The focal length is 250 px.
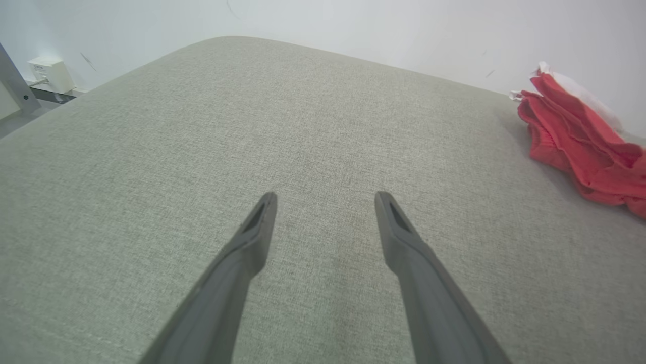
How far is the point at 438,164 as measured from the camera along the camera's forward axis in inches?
8.45

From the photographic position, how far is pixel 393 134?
0.236 metres

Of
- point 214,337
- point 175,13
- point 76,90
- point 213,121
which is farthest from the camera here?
point 76,90

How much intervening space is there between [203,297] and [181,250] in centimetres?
11.1

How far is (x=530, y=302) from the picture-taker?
0.152m

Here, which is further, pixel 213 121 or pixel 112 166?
pixel 213 121

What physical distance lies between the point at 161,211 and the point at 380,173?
16.7 centimetres

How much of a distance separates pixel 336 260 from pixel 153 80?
0.971ft

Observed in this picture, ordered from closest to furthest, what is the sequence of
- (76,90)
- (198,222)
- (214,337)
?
(214,337), (198,222), (76,90)

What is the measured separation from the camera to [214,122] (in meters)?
0.226

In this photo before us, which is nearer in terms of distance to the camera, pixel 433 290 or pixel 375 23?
pixel 433 290

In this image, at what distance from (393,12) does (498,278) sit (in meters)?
0.522

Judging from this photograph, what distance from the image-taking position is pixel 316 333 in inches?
5.36

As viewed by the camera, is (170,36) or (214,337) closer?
(214,337)

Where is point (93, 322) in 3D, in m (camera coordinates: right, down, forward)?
(-0.131, 0.074, 0.131)

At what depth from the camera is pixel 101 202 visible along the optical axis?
0.551 ft

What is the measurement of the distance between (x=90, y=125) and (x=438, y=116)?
0.351m

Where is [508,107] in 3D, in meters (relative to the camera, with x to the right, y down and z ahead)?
(0.251, -0.115, 0.321)

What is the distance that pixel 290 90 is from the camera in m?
0.276

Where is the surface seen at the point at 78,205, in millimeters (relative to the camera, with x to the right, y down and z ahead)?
(-174, 9, 165)

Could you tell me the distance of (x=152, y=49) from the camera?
612 mm

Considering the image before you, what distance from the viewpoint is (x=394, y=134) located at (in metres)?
0.236

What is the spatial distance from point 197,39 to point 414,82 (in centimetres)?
53.7
